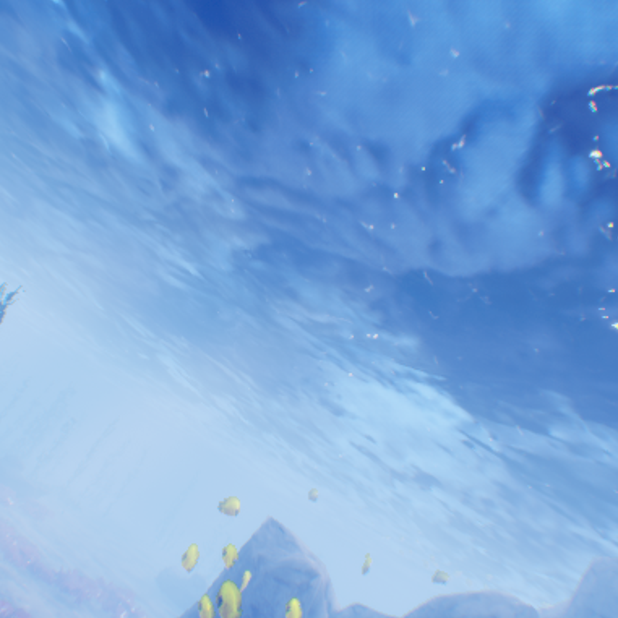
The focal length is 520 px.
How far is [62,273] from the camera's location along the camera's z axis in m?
30.9

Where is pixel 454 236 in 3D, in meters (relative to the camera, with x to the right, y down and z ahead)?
(2.71, -1.40, 10.51)

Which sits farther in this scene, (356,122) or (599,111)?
(356,122)

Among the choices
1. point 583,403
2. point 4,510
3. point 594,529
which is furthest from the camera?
point 4,510

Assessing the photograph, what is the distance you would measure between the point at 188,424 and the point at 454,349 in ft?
173

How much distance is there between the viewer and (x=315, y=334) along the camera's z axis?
18.1 metres

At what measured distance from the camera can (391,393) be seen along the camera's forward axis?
19.0 meters

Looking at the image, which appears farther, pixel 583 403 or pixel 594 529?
pixel 594 529

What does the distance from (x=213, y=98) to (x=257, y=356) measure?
1473 centimetres

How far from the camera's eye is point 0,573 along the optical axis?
17801 mm

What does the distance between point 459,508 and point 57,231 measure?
79.1 ft

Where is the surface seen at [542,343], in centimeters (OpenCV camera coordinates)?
(489, 74, 1203)

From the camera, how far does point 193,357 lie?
30.8 m

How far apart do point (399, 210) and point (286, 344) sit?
10702 millimetres

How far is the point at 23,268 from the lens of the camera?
3647cm

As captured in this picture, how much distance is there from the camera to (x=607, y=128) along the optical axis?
7.40 m

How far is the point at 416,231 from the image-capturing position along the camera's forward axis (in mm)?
10940

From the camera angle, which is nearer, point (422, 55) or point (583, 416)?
point (422, 55)

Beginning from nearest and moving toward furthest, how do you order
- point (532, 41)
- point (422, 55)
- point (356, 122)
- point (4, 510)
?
point (532, 41) < point (422, 55) < point (356, 122) < point (4, 510)

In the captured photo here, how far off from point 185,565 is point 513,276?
8.48 metres

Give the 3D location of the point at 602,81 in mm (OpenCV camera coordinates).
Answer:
(3485, -2757, 6933)

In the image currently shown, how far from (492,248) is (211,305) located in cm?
1323

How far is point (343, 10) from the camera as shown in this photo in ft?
25.0
